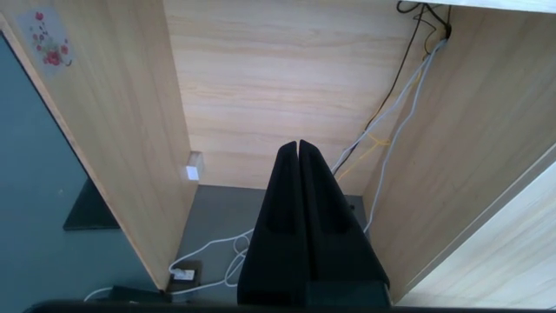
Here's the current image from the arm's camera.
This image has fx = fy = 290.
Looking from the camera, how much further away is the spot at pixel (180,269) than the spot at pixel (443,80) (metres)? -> 0.296
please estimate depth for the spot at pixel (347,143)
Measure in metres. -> 1.085
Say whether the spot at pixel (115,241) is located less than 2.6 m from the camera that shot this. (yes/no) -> Yes
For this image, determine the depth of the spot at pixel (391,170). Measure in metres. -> 0.994
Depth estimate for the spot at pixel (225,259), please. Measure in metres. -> 1.072
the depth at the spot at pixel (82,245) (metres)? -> 1.055
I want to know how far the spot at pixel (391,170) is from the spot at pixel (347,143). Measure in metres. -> 0.188
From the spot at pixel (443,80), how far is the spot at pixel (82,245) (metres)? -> 1.282
